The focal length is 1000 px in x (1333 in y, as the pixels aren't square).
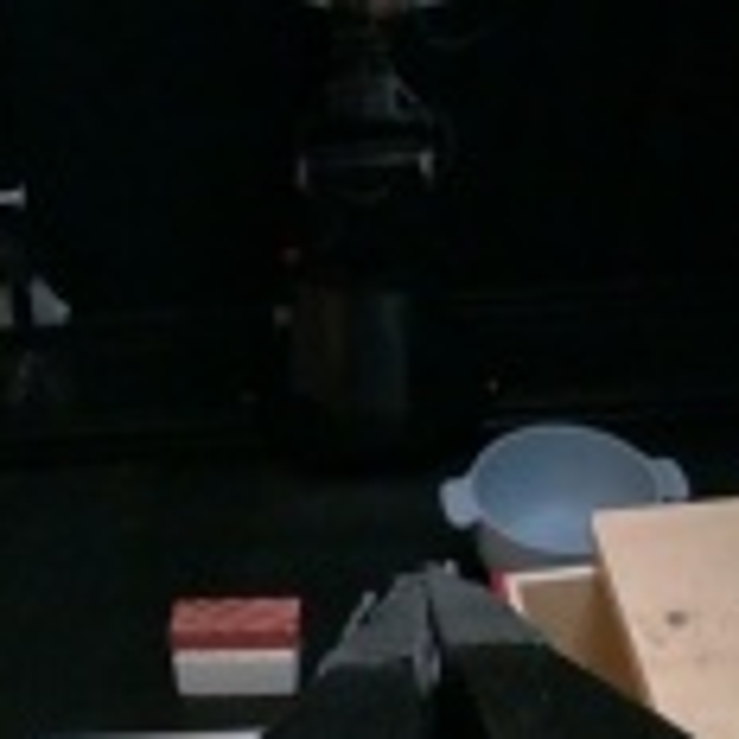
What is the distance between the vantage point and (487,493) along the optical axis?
2.158 feet

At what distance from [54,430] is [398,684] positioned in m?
0.696

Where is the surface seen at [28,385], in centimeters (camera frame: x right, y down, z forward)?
(-27.4, 1.1, 80.6)

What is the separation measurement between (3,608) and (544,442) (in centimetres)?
36.4

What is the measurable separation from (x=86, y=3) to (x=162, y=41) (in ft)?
0.211

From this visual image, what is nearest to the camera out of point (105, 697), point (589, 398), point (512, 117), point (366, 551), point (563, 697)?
point (563, 697)

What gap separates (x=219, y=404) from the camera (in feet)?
2.563

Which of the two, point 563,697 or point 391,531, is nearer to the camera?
point 563,697

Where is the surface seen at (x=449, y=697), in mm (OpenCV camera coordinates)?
(10, 30, 117)

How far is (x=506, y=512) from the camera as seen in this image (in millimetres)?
661

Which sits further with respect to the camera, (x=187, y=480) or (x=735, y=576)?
(x=187, y=480)

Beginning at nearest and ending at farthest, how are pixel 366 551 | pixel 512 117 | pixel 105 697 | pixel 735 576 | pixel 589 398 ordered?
pixel 735 576 < pixel 105 697 < pixel 366 551 < pixel 589 398 < pixel 512 117

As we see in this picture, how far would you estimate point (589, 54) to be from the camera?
885 millimetres

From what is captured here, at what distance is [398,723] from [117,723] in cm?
47.6

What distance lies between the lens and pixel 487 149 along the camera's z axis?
90.5cm

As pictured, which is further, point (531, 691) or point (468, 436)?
point (468, 436)

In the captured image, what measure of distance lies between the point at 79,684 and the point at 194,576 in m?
0.097

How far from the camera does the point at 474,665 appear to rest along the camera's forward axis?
0.356 ft

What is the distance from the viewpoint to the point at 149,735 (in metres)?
0.528

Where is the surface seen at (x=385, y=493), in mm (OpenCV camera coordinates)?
(11, 66, 694)

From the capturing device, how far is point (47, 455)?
739mm

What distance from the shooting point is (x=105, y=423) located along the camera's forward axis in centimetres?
76.1

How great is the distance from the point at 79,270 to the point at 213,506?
29.5 cm
